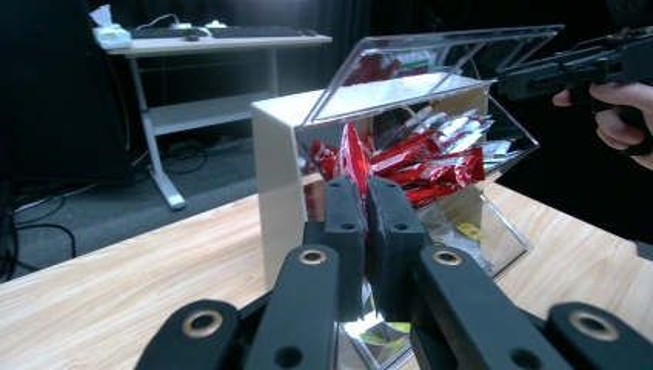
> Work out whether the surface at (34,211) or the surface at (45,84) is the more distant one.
The surface at (34,211).
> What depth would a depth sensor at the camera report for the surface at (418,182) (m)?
0.25 m.
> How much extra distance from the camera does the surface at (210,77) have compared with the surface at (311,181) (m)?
1.72 m.
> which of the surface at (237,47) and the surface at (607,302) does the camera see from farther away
The surface at (237,47).
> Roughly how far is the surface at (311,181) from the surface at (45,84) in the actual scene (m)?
1.61 m.
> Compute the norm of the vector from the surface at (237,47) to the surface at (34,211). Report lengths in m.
1.24 m.
